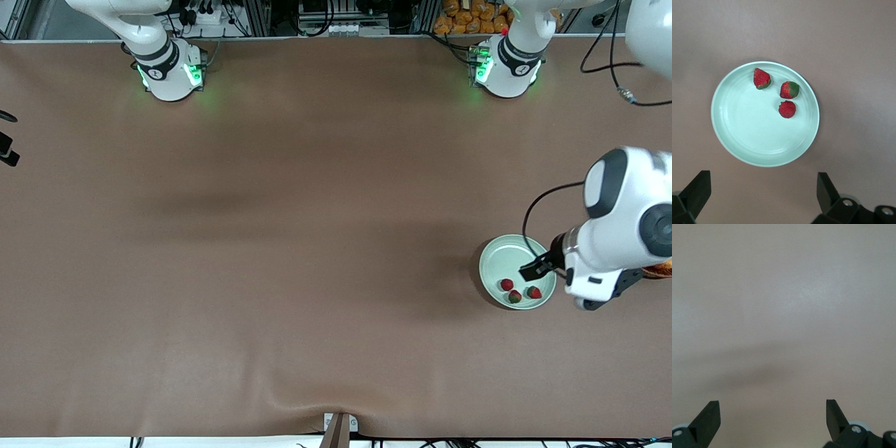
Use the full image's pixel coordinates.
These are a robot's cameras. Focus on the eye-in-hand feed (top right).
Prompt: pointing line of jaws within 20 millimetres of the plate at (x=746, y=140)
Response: no

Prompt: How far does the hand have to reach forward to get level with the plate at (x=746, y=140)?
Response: 7.9 inches

